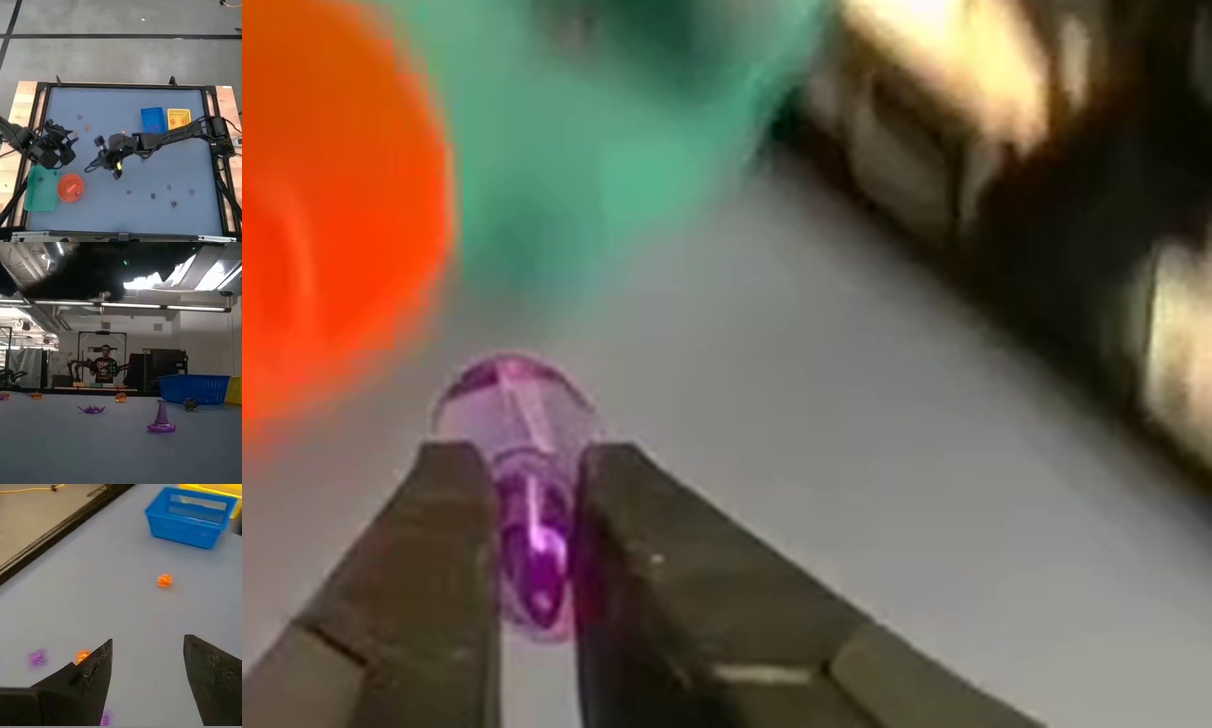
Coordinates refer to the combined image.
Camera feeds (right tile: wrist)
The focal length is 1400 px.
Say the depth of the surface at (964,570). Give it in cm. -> approximately 36.6 centimetres
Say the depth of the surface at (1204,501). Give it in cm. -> approximately 43.5 centimetres
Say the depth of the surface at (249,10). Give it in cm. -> approximately 27.9 centimetres
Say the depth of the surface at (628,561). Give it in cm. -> approximately 8.4 centimetres
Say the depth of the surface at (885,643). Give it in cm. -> approximately 7.7 centimetres
